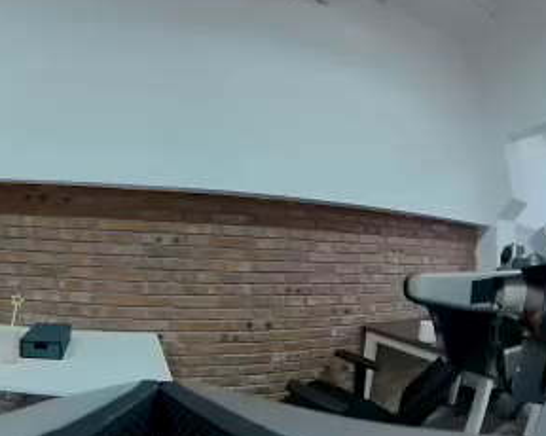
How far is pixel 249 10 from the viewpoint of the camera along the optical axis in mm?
1488

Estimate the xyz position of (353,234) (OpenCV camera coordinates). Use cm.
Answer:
(47.0, 8.9, 177.4)

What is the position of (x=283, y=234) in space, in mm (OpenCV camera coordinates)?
(55, 83, 1550)

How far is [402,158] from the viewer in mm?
1859

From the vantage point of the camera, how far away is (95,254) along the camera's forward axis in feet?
3.583

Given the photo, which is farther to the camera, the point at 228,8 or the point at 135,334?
the point at 228,8

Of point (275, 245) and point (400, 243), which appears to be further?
point (400, 243)

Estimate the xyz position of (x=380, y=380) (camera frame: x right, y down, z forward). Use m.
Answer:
(0.711, 0.943, 1.690)

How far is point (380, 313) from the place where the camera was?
5.989ft

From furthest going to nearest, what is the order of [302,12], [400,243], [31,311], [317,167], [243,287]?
[400,243], [302,12], [317,167], [243,287], [31,311]

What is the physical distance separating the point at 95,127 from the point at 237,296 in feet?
3.398

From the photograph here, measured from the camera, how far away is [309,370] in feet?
5.095

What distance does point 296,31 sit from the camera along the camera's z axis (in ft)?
5.293

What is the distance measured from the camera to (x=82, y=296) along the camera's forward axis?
40.85 inches

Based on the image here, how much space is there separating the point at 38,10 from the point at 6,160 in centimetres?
84.1

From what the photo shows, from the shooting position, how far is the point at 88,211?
3.603ft

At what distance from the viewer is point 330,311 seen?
1.645m

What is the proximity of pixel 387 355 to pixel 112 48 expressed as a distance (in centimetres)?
223.0

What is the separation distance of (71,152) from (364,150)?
4.976 ft

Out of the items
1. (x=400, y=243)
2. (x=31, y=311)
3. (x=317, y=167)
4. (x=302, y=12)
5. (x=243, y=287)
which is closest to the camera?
(x=31, y=311)

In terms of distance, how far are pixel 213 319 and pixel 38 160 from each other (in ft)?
3.587

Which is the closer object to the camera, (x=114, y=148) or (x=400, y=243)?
(x=114, y=148)

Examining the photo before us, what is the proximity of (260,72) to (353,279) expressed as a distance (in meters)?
1.229
